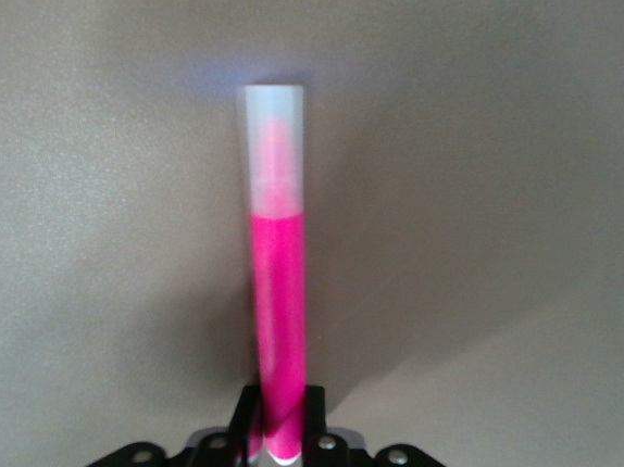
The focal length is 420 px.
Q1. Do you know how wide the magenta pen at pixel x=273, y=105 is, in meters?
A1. 0.016

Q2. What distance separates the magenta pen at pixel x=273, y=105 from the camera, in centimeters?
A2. 11.3

